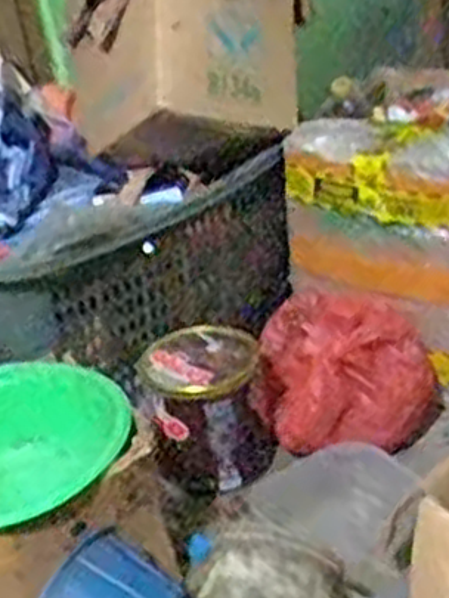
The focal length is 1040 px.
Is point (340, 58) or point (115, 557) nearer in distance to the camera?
point (115, 557)

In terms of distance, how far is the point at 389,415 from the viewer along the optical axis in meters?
1.261

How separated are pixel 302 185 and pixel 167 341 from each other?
0.841ft

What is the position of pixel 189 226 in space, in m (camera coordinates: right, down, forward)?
(-0.045, -0.094, 1.383)

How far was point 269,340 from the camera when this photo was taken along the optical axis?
1.435m

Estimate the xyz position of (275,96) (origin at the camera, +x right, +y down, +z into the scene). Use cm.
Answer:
(6.4, -25.1, 132.9)

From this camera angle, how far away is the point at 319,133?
4.328ft

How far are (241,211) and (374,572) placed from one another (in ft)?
1.636

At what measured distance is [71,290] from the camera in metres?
1.192

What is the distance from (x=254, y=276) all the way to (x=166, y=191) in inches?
6.34

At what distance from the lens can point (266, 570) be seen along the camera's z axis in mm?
910

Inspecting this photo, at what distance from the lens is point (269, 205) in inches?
52.46

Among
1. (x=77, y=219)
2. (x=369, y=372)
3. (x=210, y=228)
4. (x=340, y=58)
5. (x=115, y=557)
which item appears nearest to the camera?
(x=115, y=557)

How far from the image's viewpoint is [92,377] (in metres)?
1.116

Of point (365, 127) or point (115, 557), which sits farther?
point (365, 127)

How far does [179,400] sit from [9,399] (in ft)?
0.664

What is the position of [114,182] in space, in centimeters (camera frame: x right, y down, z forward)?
(-14.5, -15.3, 140.6)

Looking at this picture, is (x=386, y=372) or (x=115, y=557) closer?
(x=115, y=557)

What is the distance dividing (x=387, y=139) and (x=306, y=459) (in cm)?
40.4

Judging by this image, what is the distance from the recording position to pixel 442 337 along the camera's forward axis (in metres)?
1.290

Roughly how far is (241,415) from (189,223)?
29.1cm

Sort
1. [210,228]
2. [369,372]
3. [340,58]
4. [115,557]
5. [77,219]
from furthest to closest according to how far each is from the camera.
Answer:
1. [340,58]
2. [210,228]
3. [369,372]
4. [77,219]
5. [115,557]

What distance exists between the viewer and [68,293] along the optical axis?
118.9 centimetres
